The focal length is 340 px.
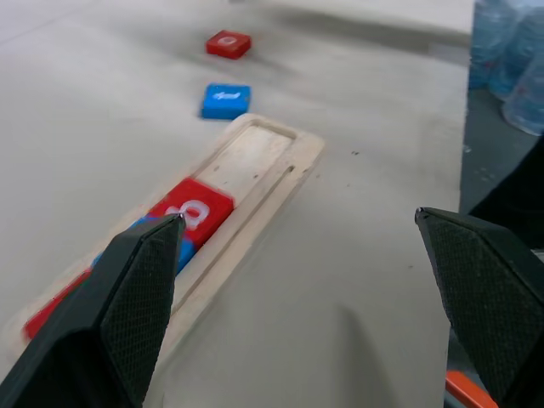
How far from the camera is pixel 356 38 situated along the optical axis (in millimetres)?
311

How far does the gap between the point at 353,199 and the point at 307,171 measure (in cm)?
2.9

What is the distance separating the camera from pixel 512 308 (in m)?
0.06

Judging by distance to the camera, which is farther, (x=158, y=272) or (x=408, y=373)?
(x=408, y=373)

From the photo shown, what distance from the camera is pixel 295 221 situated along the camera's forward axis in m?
0.16

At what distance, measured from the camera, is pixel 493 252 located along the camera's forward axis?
0.223ft

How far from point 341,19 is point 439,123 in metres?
0.18

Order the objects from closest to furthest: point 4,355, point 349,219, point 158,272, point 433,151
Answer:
point 158,272 → point 4,355 → point 349,219 → point 433,151

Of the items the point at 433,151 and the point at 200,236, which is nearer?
the point at 200,236

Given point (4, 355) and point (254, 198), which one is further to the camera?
point (254, 198)

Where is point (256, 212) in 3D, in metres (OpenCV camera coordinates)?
(-0.008, 0.003, 0.163)

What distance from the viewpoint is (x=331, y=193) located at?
0.18m

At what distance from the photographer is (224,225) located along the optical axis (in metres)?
0.15

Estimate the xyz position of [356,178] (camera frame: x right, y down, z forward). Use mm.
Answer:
(46, -15, 184)

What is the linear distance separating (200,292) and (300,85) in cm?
17.8

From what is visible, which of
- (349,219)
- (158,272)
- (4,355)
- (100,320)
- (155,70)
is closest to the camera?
(100,320)

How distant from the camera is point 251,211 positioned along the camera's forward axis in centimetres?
16.2

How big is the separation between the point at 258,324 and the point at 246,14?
32.4 cm

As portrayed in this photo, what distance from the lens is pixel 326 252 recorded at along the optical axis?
0.495 ft

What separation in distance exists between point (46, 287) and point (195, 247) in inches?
2.48

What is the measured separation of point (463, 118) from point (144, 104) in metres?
0.22

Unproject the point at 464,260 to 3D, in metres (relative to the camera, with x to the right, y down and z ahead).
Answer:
(0.044, 0.013, 0.077)

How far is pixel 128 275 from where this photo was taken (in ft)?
0.21
